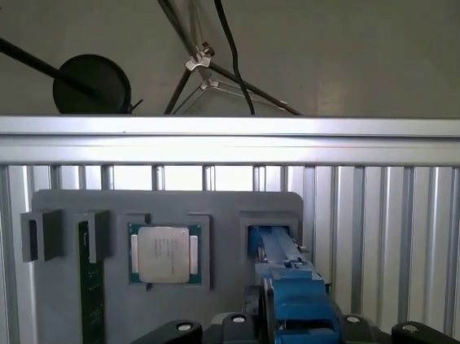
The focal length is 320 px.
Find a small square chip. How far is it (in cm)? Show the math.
Pixel: (164, 254)
Edges: (130, 255), (197, 255)
Size in pixels = 197 - 130 = 67 px
Real size ≈ 5.0 cm
Distance = focal length · real size / size in pixels = 320 · 5.0 / 67 = 23.9 cm
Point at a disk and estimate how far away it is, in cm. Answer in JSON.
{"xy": [299, 312], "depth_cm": 11.1}
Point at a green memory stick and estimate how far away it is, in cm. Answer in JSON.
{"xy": [92, 297], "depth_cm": 23.7}
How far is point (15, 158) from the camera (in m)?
0.249
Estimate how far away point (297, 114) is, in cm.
104.0
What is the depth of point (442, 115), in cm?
107.3
